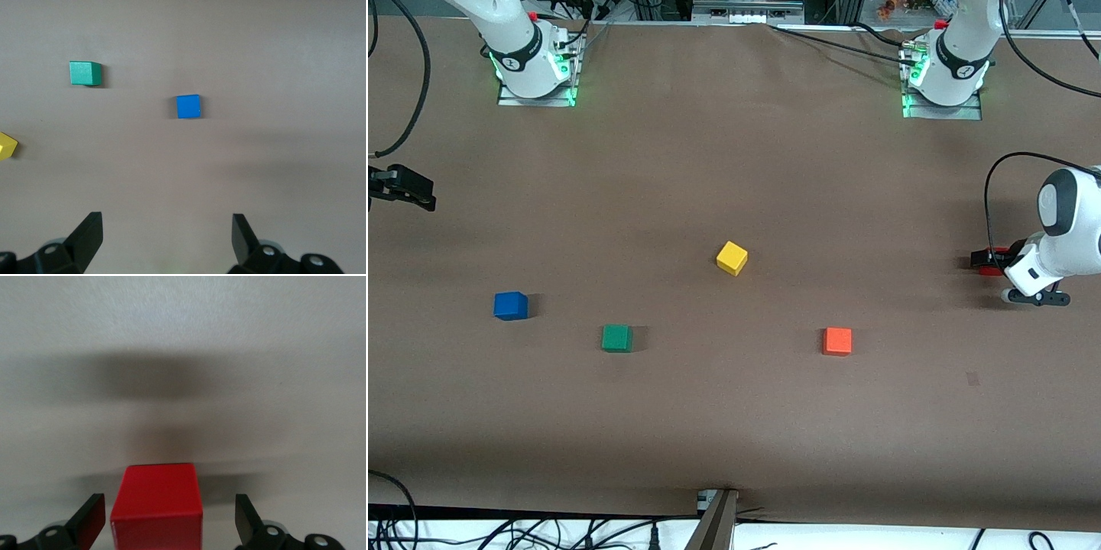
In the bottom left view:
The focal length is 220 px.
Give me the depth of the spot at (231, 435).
I'd say 152 mm.
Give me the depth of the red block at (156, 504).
I'd say 120 mm.
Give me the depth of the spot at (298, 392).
I'd say 145 mm.
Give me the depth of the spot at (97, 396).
I'd say 136 mm.
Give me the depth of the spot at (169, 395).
I'd say 139 mm.
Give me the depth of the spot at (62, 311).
I'd say 119 mm.
